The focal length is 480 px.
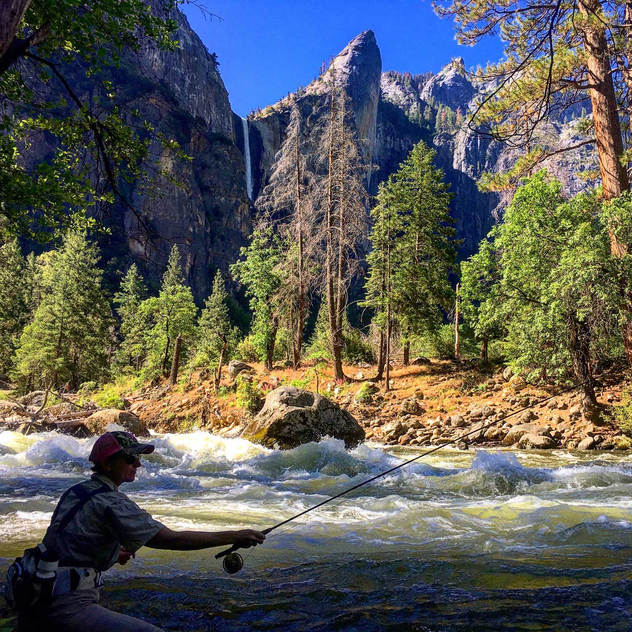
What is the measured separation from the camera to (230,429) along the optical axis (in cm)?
1789

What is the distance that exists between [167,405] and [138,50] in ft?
56.8

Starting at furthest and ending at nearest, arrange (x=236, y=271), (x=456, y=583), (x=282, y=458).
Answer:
1. (x=236, y=271)
2. (x=282, y=458)
3. (x=456, y=583)

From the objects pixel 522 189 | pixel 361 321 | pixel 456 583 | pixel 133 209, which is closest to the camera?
pixel 456 583

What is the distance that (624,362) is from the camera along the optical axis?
14.4 metres

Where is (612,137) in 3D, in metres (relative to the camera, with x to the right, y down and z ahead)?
(7.25, -4.37, 11.69)

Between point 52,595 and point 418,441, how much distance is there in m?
14.0

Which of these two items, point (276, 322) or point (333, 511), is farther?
point (276, 322)

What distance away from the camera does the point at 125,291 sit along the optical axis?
4994 centimetres

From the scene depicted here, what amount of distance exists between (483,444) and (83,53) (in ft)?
43.4

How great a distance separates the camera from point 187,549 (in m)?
2.35

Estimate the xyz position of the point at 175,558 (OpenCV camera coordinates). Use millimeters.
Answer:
(-1341, 2311, 4566)

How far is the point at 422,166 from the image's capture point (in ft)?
80.1

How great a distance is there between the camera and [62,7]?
4.65 meters

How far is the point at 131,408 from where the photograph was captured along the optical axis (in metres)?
22.5

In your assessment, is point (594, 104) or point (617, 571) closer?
point (617, 571)

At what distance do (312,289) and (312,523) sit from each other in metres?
19.0

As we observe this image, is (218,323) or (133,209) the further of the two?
(218,323)

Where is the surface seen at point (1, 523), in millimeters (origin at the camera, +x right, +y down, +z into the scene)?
(-3679, 2425, 5602)

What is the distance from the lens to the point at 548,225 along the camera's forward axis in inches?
594

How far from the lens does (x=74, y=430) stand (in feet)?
50.9

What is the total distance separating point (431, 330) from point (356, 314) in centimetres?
4042

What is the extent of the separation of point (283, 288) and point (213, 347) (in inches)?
343
